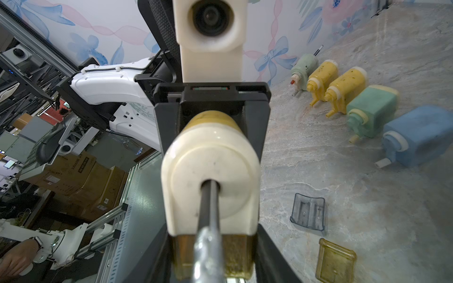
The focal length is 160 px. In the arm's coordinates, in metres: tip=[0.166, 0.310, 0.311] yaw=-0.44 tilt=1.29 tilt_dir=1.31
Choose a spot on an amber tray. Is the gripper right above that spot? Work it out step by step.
Amber tray: at (236, 255)
Spot straight below the gripper: (217, 232)
Gap right in the picture ≈ 0.014 m
Gap up in the picture ≈ -0.013 m
Picture right, in the arm's axes = (cos(yaw), sin(yaw)) = (cos(-0.44), sin(-0.44)) = (0.905, -0.426)
Picture up, in the arm's axes = (-sin(yaw), cos(yaw)) = (0.426, 0.905)
Move = gap right × picture right + gap up × picture up = 0.014 × (0.905, -0.426) + (-0.013) × (0.426, 0.905) = (0.007, -0.018) m
Goal = tip + move = (0.166, 0.310) + (0.007, -0.018) = (0.173, 0.292) m
Length of the move = √(0.007² + (-0.018)²) = 0.019 m
Lined up (within 0.02 m)? 0.019 < 0.02, so yes
